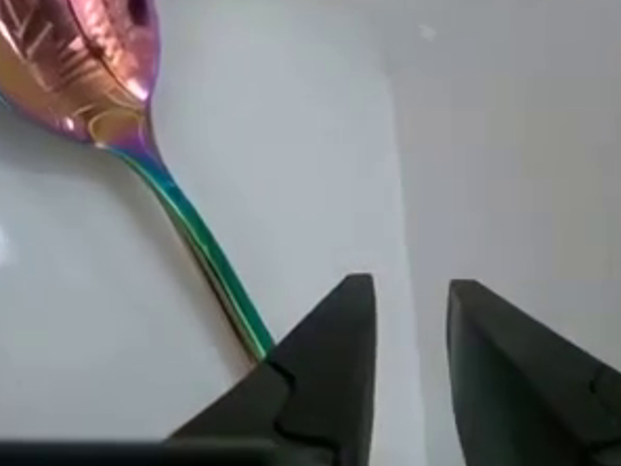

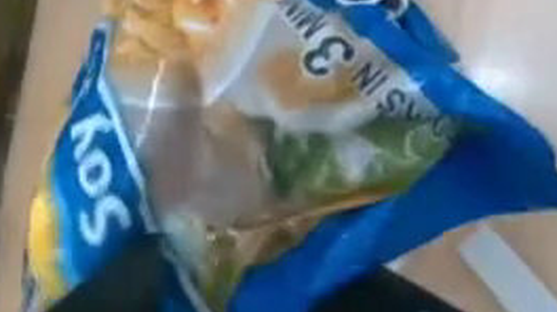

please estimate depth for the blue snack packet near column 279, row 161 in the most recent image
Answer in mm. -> 90 millimeters
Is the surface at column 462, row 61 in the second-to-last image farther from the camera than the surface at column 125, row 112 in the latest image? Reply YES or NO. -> YES
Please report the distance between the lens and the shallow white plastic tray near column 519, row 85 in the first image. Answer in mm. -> 159 millimeters
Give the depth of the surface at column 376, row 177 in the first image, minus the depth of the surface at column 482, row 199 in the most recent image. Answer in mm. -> 107 millimeters
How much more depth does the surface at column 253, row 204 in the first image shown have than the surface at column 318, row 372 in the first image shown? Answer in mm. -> 105 millimeters
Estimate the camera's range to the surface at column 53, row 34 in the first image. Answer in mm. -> 134 millimeters
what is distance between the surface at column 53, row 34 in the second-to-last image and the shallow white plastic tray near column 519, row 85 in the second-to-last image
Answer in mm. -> 104 millimeters
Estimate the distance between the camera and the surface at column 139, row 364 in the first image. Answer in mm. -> 156 millimeters
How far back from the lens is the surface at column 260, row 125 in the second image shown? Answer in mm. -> 91 millimeters
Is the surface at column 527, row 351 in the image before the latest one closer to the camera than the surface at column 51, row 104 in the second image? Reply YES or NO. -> YES
